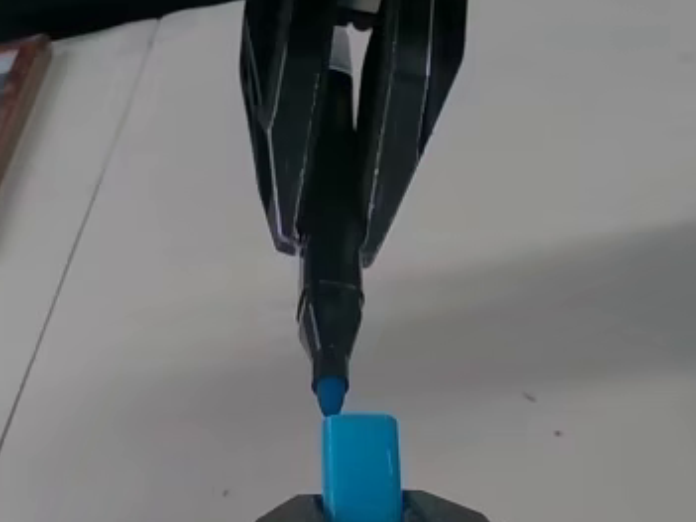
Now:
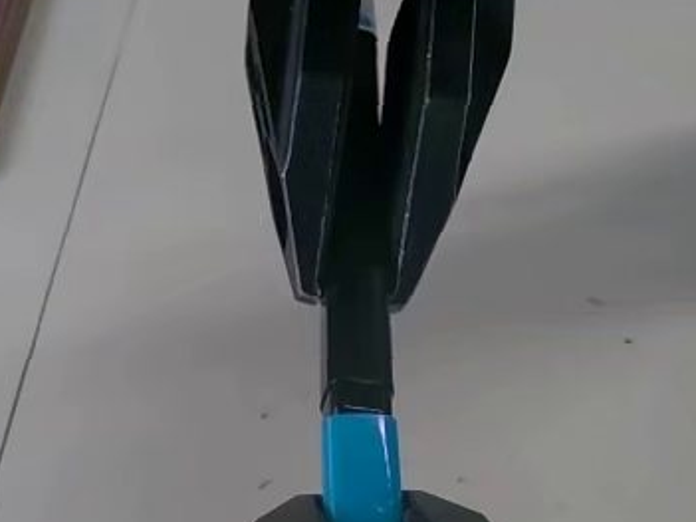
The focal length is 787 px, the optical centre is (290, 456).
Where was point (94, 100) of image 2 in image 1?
[80, 200]
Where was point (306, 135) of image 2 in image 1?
moved
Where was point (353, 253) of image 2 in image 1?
moved
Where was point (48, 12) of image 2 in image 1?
[42, 124]
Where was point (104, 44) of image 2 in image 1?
[92, 153]
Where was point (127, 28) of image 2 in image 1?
[114, 140]
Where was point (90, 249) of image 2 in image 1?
[70, 331]
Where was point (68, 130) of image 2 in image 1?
[55, 225]
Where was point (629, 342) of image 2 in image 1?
[559, 421]
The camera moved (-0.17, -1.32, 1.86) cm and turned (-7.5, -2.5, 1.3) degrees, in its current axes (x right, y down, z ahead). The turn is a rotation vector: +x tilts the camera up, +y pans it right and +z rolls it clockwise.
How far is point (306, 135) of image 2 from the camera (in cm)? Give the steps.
Same point in image 1: it moved, so can't triangulate
Depth by eye: about 10.7 cm
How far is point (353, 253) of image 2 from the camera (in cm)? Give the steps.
Same point in image 1: it moved, so can't triangulate
Depth by eye: about 11.3 cm
